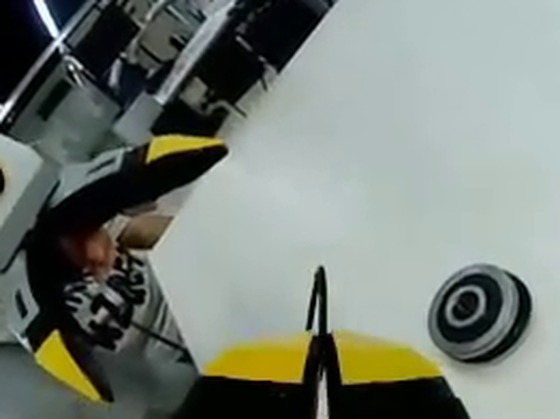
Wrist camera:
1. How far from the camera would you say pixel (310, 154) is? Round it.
Estimated at 41 centimetres.
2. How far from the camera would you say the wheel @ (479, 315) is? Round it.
Estimated at 16 centimetres.
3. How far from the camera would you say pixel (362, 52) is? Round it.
Estimated at 47 centimetres.
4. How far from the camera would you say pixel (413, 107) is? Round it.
Estimated at 32 centimetres.
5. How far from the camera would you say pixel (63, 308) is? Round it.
Estimated at 23 centimetres.
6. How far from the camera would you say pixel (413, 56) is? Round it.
Estimated at 37 centimetres.
